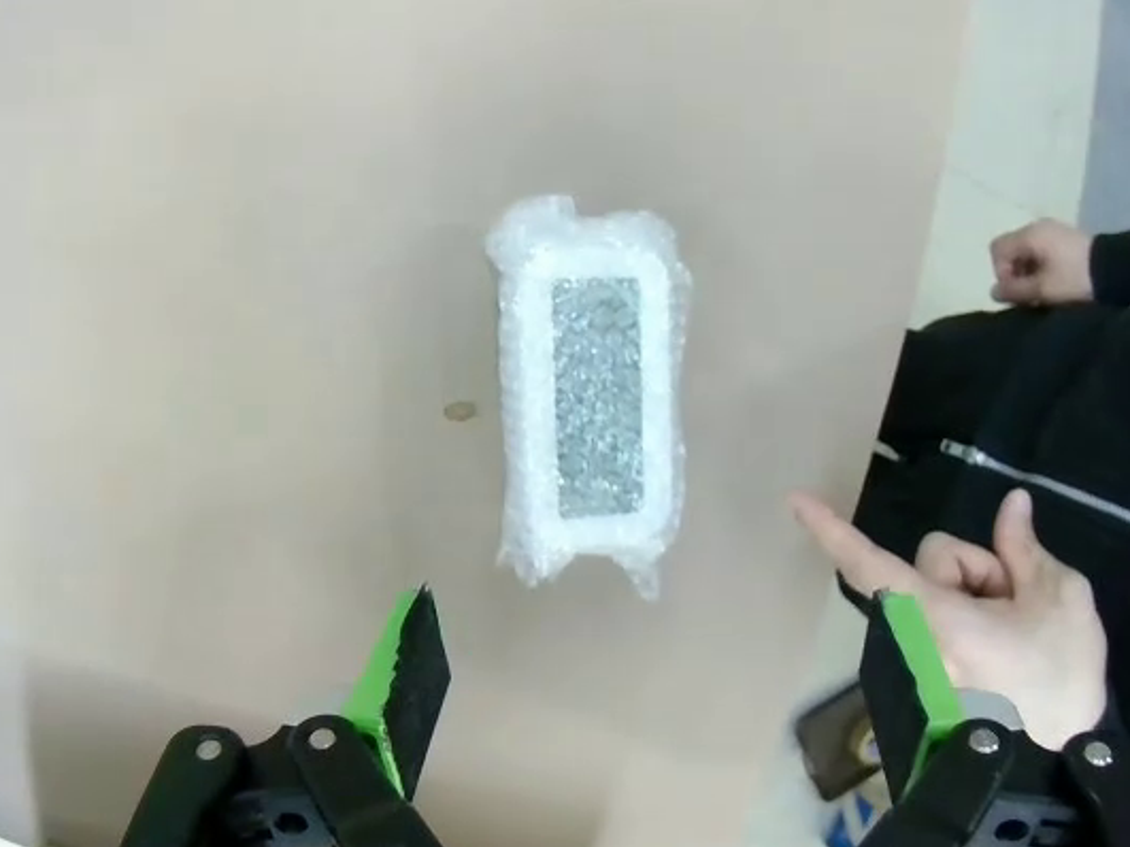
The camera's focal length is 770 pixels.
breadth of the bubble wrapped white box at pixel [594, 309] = 8.0 centimetres
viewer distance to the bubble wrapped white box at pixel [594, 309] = 33.9 centimetres
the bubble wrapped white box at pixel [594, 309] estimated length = 15.3 centimetres
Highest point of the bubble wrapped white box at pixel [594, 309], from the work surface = 5.1 centimetres
